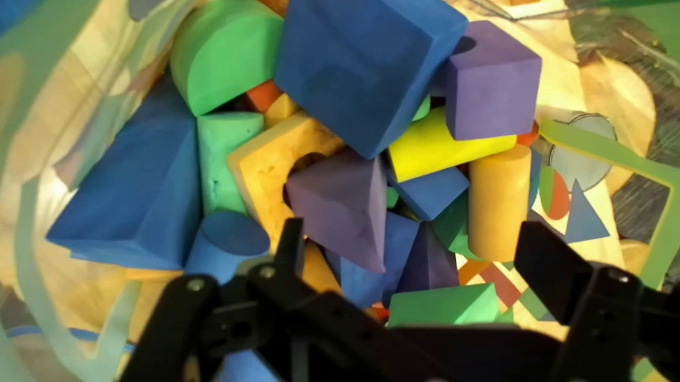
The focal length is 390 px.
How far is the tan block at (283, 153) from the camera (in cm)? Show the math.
Actual size ≈ 6.0 cm
Edges: (248, 206), (308, 116)
Size in pixels = √((308 - 248)² + (206 - 116)²) = 108 px
Distance = focal length · actual size / size in pixels = 390 · 6.0 / 108 = 21.7 cm
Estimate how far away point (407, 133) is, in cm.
23.0
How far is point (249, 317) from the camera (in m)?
0.11
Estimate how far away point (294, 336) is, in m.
0.09
